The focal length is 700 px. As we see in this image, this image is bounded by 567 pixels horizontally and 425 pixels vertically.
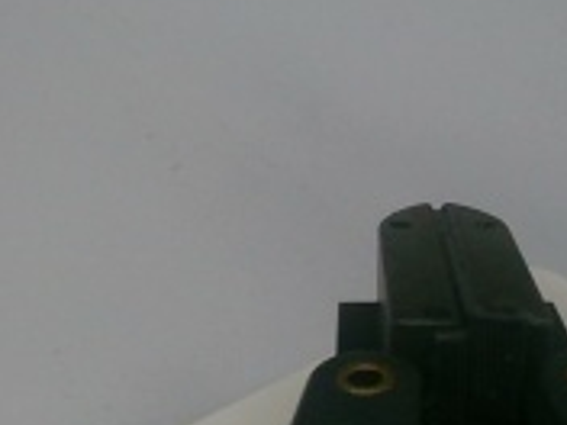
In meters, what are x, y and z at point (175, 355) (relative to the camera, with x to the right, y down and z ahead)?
(-0.027, 0.036, 0.181)

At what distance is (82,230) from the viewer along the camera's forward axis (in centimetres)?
20.1

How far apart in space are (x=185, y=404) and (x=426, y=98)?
0.112 m

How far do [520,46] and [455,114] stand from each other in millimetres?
34

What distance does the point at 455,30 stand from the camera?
22.2 centimetres

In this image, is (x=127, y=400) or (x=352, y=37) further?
(x=352, y=37)

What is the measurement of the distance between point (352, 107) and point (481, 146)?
0.132ft

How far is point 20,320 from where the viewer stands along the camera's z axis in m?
0.191

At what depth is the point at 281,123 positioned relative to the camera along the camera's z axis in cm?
21.1

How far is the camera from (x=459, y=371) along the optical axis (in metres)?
0.073

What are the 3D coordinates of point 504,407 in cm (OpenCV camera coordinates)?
(2.4, 2.1, 7.3)

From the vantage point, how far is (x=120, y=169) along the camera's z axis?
209 mm

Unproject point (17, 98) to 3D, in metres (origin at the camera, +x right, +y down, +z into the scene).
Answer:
(-0.081, -0.035, 0.226)

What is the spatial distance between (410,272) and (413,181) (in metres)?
0.116

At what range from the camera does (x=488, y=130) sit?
20.2cm

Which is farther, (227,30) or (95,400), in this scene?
(227,30)

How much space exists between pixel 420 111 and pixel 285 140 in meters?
0.041

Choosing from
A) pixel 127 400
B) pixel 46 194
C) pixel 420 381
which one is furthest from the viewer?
pixel 46 194

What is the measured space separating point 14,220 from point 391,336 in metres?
0.157

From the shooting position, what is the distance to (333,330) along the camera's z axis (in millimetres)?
179

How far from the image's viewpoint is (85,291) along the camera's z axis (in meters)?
0.192

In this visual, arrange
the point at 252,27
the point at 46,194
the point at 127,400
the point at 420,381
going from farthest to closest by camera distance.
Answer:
the point at 252,27, the point at 46,194, the point at 127,400, the point at 420,381

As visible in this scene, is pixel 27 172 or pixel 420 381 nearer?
pixel 420 381
